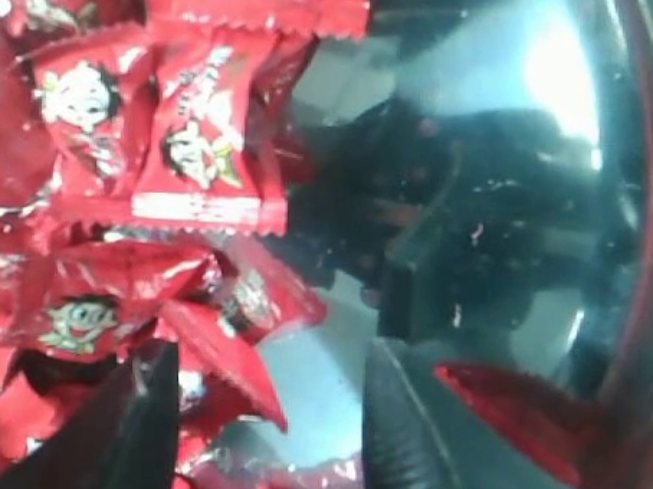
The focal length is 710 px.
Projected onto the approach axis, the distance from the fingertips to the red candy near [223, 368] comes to 0.010 metres.
